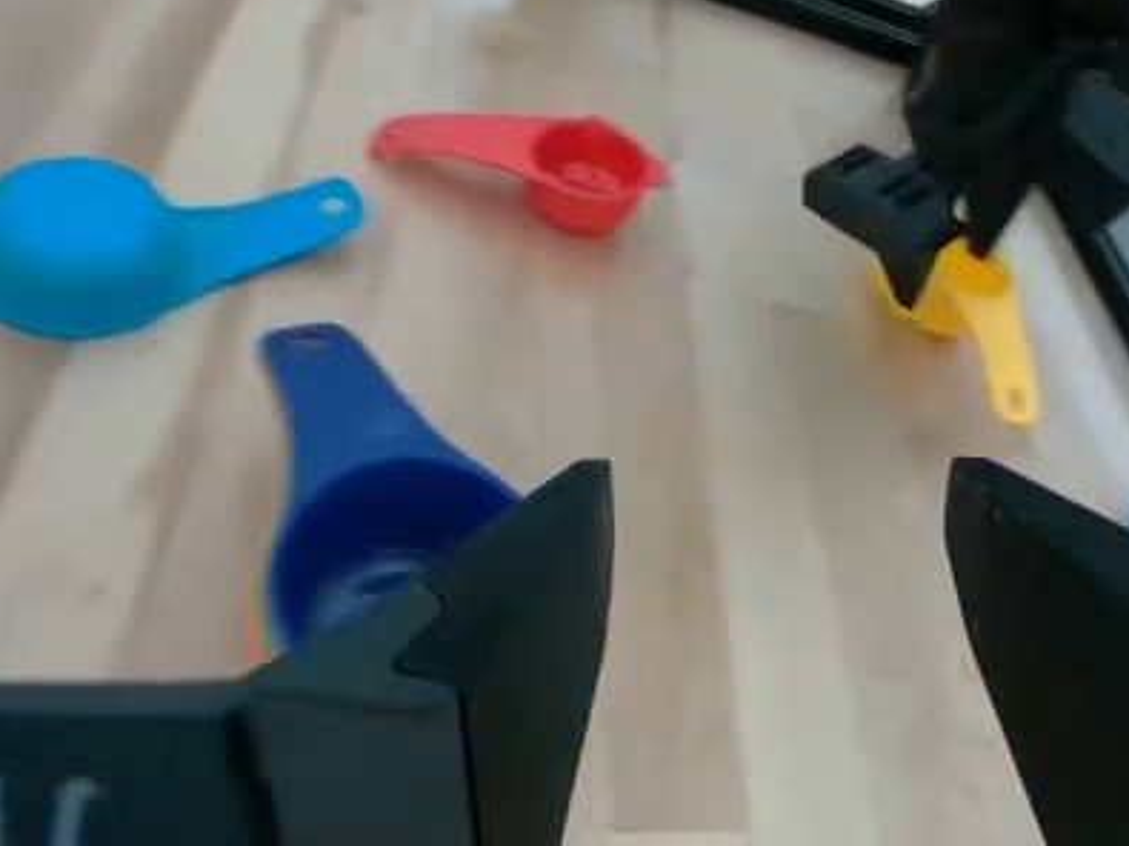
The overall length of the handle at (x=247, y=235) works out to 0.063 metres.
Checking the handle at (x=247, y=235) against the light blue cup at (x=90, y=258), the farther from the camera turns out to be the handle.
